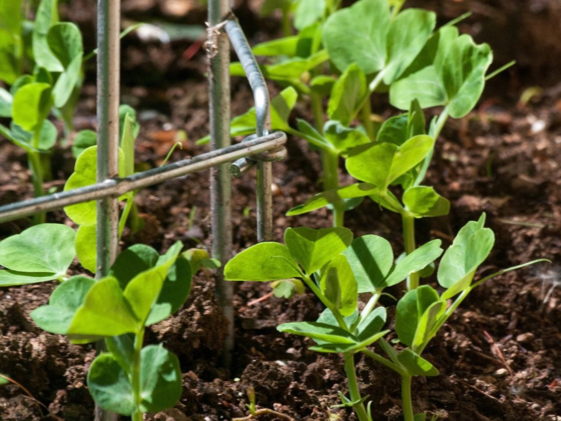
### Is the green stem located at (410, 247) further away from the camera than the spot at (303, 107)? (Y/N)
N

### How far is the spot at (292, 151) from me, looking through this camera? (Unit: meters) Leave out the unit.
0.537

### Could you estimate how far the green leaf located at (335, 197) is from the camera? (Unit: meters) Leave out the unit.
0.409

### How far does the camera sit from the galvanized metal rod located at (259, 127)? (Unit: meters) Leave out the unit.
0.384

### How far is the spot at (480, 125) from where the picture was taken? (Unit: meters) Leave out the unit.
0.584

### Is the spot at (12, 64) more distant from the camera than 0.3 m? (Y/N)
Y

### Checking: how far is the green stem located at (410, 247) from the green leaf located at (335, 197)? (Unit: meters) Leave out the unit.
0.040

